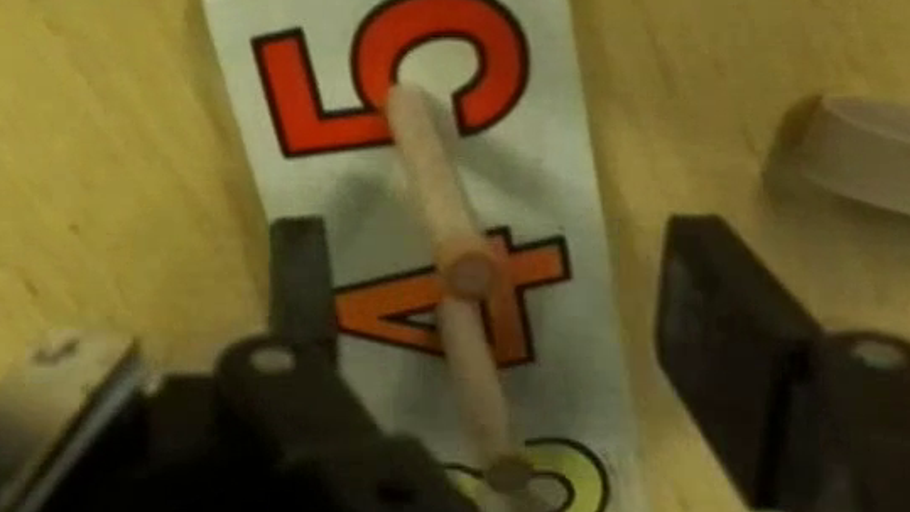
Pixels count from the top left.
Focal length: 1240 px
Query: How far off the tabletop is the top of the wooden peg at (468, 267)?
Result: 1 inch.
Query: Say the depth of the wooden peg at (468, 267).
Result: 8 inches.
